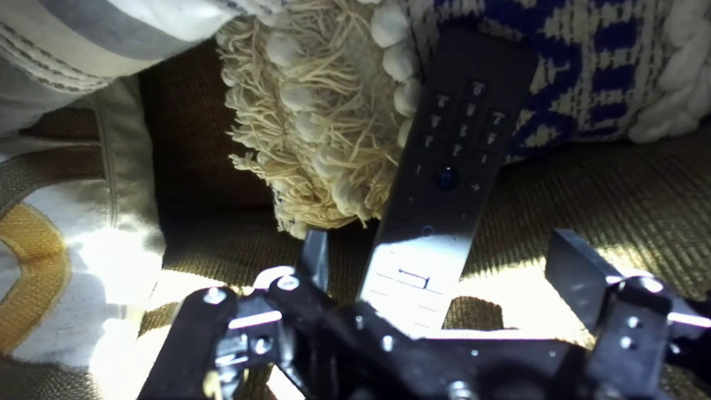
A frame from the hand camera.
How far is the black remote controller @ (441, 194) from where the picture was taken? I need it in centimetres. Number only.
18.8
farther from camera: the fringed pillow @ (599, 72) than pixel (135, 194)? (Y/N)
N
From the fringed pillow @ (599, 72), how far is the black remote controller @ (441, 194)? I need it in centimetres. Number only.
9.7
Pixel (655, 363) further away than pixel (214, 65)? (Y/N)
N
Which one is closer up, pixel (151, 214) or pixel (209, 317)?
pixel (209, 317)
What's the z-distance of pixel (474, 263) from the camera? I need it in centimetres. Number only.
22.3
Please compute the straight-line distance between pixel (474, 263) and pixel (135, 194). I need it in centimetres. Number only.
20.9
